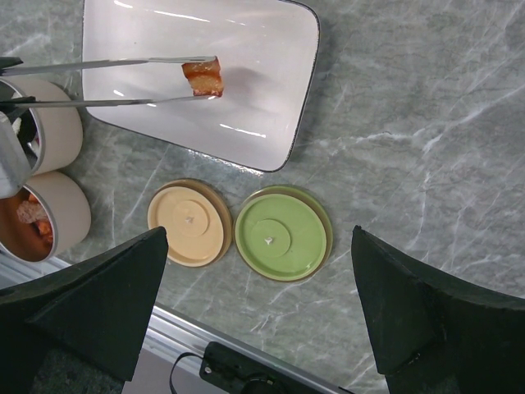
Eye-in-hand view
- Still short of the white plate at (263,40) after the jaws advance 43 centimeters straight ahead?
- no
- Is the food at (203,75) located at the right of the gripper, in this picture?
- no
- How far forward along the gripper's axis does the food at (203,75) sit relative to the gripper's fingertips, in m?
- approximately 0.196 meters
